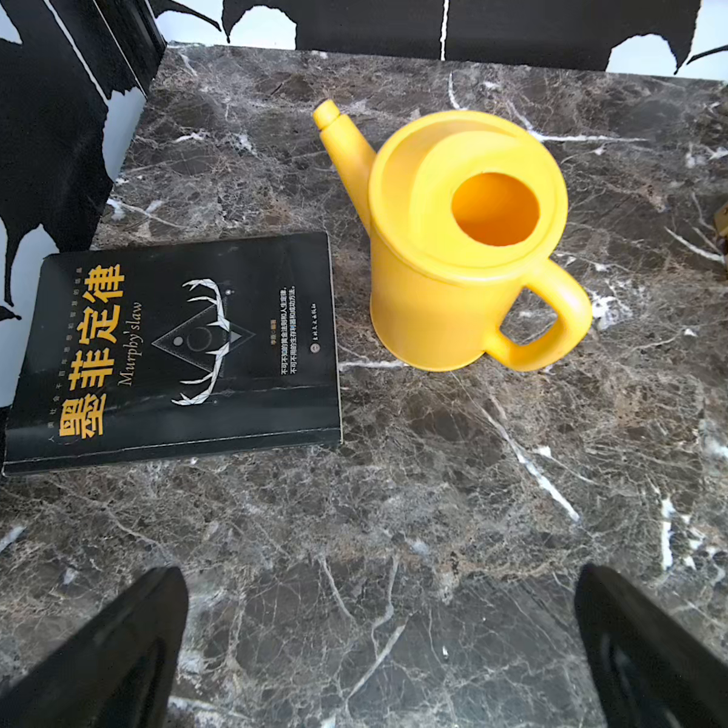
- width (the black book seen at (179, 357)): 145 millimetres
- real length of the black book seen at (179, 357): 206 millimetres
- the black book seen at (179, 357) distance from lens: 273 millimetres
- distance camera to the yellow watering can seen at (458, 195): 198 millimetres
